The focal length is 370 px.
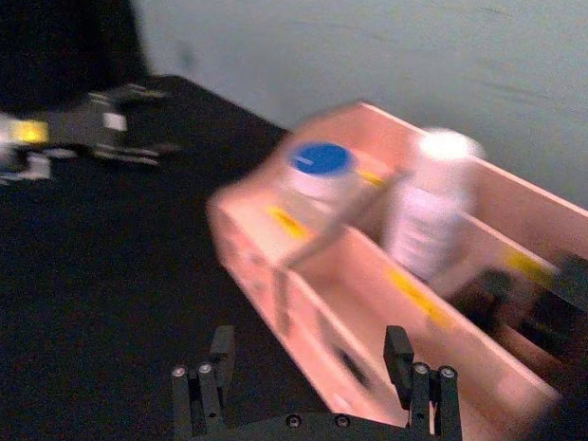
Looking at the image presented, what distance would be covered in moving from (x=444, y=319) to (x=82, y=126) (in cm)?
36.4

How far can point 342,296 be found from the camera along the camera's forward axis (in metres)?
0.315

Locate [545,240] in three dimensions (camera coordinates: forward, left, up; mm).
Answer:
(275, -187, -15)

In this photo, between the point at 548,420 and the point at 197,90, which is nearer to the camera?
the point at 548,420

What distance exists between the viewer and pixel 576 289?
0.616 feet

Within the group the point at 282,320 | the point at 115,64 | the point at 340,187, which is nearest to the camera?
the point at 340,187

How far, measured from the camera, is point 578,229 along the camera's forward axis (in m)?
0.252

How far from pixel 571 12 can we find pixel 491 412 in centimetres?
29.6

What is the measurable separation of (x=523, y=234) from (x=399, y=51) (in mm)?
239

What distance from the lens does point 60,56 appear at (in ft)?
2.780

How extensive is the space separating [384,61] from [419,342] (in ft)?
1.041

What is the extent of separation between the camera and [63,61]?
2.807ft

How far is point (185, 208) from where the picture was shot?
481 mm

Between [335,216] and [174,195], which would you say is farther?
[174,195]

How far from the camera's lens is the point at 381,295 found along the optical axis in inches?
11.25

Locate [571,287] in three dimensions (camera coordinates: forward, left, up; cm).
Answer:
(18.9, -14.1, -3.4)

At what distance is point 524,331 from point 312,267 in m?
0.145

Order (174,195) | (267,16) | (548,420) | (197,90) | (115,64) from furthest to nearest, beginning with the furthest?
(115,64)
(197,90)
(267,16)
(174,195)
(548,420)

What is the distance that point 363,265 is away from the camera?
29.1cm

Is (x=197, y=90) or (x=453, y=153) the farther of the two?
(x=197, y=90)

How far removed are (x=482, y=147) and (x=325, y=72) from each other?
232 millimetres

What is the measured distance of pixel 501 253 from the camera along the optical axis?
0.250 metres

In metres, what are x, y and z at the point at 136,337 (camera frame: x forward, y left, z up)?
(0.342, 0.145, -0.107)
